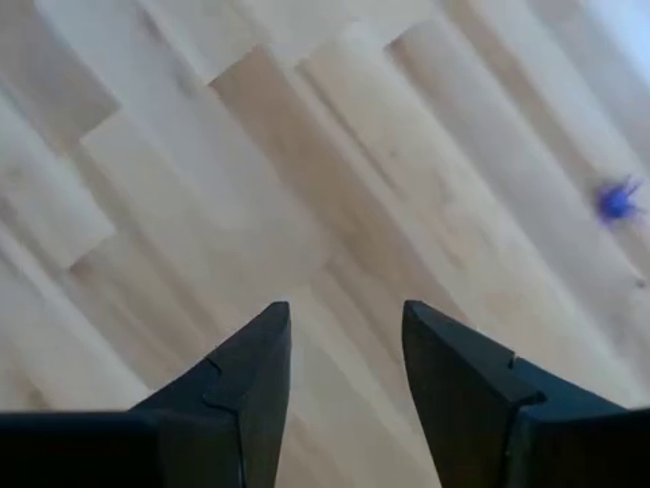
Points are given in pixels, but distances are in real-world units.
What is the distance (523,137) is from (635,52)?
9.1 centimetres

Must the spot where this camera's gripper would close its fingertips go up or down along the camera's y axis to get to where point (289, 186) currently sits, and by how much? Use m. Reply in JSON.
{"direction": "up", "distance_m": 0.051}

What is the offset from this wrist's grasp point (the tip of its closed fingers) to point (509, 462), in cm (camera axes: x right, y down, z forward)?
(1.8, 1.2, -4.8)

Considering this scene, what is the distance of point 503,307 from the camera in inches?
10.45

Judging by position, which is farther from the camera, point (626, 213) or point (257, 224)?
point (626, 213)

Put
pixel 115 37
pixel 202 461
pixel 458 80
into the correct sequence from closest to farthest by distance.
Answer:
1. pixel 202 461
2. pixel 115 37
3. pixel 458 80

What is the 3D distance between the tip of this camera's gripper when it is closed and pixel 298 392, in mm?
157

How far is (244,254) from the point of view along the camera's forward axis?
24.4 cm

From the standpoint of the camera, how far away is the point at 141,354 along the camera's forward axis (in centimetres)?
23.8

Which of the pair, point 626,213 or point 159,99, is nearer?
point 159,99

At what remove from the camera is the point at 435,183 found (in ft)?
0.848

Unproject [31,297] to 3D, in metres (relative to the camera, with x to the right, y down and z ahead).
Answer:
(-0.157, 0.029, 0.229)

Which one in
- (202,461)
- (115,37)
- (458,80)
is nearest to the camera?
(202,461)

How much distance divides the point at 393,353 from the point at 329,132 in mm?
132

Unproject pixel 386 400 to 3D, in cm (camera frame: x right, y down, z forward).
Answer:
(3.6, 9.1, 25.7)

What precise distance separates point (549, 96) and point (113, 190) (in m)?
0.258

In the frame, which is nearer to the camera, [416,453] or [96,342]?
[96,342]

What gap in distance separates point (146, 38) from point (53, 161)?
8.4 cm

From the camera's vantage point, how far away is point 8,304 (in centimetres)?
22.8

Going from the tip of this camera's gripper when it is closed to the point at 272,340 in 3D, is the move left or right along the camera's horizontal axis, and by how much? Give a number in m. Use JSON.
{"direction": "left", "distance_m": 0.017}

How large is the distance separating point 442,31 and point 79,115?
0.686 ft

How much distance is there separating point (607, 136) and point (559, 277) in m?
0.091

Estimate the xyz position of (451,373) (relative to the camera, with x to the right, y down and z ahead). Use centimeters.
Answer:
(2.2, 2.3, 7.9)

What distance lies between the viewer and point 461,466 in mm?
76

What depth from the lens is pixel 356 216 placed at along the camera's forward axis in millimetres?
253

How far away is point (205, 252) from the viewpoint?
9.50 inches

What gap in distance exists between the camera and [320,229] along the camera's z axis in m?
0.250
